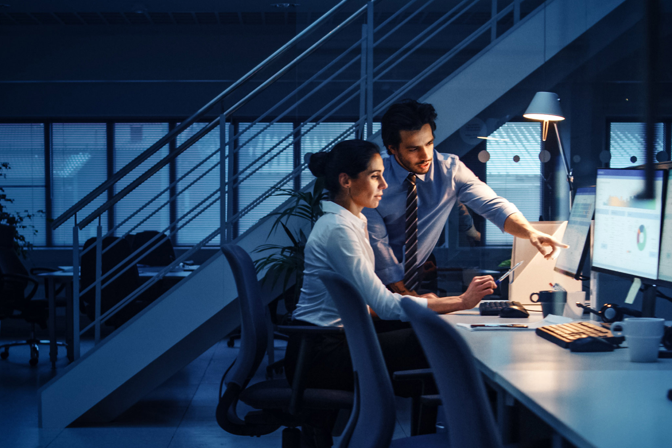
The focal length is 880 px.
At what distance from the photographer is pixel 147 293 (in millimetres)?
7012

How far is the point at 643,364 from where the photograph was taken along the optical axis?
2.08 meters

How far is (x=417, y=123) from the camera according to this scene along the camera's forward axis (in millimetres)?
3451

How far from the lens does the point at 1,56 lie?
9827mm

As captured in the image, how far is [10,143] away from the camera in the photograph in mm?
10005

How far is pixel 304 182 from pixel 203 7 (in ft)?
7.39

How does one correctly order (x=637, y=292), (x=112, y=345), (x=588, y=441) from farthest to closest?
(x=112, y=345) > (x=637, y=292) > (x=588, y=441)

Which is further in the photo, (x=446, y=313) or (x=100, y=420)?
(x=100, y=420)

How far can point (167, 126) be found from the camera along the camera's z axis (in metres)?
9.96

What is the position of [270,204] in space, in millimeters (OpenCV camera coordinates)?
(-625, -182, 8727)

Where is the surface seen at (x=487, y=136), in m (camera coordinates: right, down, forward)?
(0.90, -0.52, 5.20)

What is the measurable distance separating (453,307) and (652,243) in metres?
0.78

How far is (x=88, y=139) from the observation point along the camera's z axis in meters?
9.99

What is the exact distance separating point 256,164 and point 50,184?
4653 mm

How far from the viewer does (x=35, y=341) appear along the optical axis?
24.3 feet

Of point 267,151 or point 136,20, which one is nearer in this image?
point 267,151

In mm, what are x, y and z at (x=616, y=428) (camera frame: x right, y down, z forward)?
(457, 332, 1386)

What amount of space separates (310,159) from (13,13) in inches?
221

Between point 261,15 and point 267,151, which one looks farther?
point 261,15

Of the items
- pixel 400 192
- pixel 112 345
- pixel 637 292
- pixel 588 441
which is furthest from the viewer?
pixel 112 345

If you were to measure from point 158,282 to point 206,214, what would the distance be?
2598 mm

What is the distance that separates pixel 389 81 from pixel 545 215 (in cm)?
121

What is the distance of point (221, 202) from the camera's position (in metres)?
5.01
